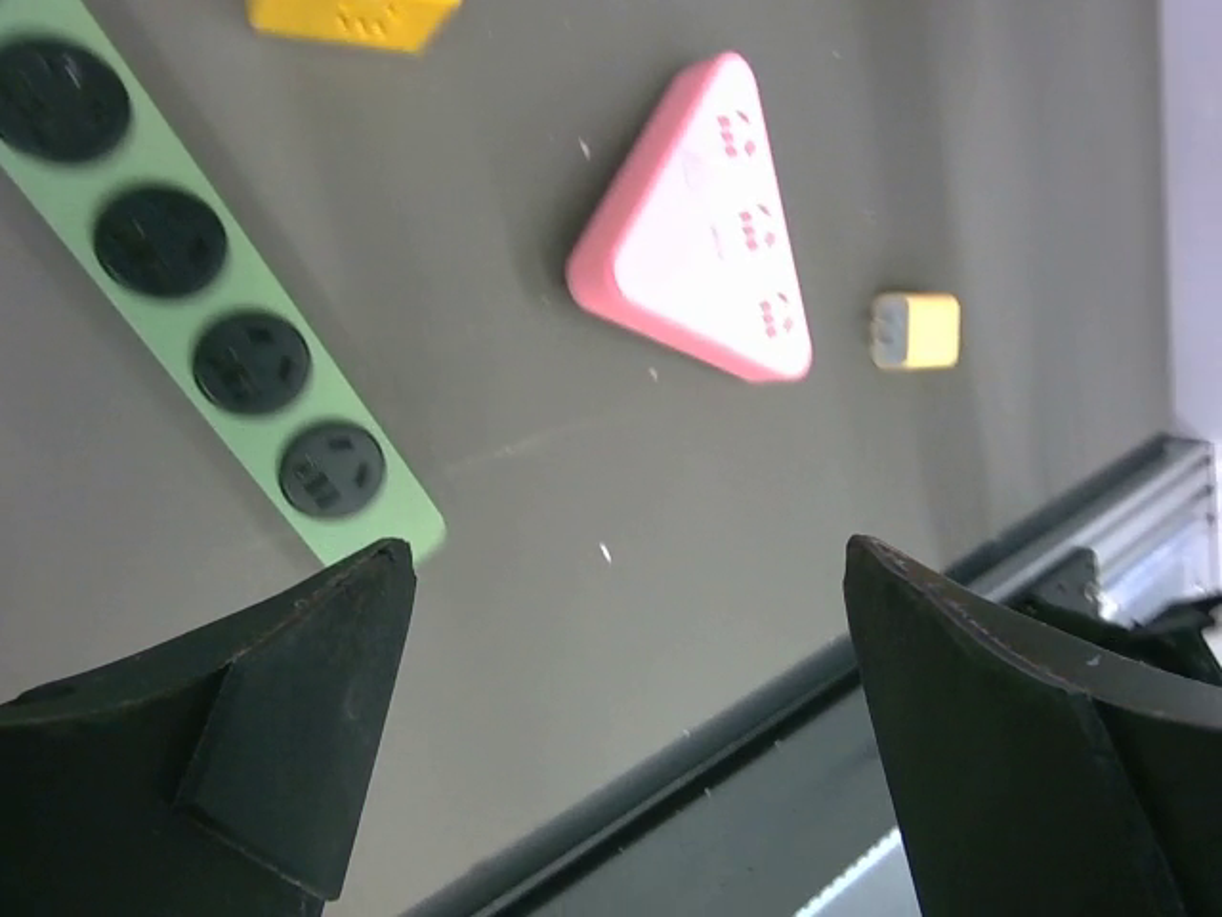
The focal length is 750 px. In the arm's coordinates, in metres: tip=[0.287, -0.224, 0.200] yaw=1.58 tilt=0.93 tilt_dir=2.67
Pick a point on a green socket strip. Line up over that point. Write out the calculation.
Green socket strip: pixel (73, 186)
Spot straight below the gripper: (415, 483)
Offset right in the image ≈ -0.100 m
Offset up in the image ≈ 0.095 m
Image right, in the arm's axes = (cos(yaw), sin(yaw)) = (cos(1.58), sin(1.58)) = (-0.009, 1.000)
Image up, in the arm's axes = (-sin(yaw), cos(yaw)) = (-1.000, -0.009)
Move = offset right × image right + offset up × image up = -0.100 × (-0.009, 1.000) + 0.095 × (-1.000, -0.009) = (-0.094, -0.101) m
New position = tip + move = (0.287, -0.224) + (-0.094, -0.101) = (0.193, -0.325) m
Distance to move = √((-0.094)² + (-0.101)²) = 0.138 m
Already lined up (within 0.02 m)? 0.138 ≥ 0.02, so no
